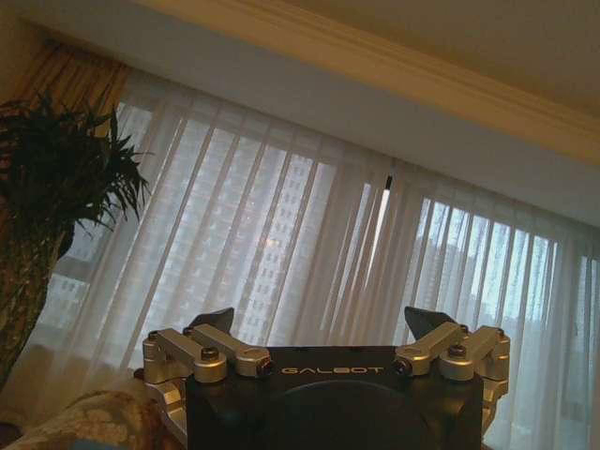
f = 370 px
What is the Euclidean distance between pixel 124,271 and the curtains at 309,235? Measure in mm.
1216

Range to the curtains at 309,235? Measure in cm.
254.6

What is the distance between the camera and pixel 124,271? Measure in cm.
231.0

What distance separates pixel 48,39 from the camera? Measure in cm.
232.9

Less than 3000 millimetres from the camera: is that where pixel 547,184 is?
yes

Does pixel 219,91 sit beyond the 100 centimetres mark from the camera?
yes

